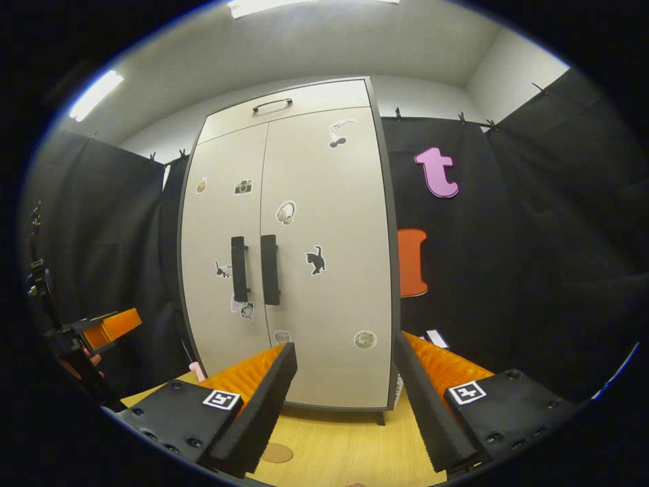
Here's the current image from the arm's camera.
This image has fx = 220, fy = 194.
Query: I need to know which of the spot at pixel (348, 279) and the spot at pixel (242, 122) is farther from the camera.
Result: The spot at pixel (242, 122)
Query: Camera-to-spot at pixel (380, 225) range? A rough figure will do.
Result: 41 cm
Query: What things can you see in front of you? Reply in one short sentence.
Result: I can see a pale two-door cabinet with stickers, black curtains, a pink letter t, an orange-red shape, ceiling lights and gripper fingers.
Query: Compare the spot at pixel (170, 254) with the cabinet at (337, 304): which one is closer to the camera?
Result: The cabinet at (337, 304)
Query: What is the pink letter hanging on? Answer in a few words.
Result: The black curtain
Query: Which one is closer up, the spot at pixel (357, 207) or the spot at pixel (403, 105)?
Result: The spot at pixel (357, 207)
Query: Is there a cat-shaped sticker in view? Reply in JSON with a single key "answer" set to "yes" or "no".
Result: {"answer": "yes"}
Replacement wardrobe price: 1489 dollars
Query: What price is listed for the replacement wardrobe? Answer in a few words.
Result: 1489 dollars
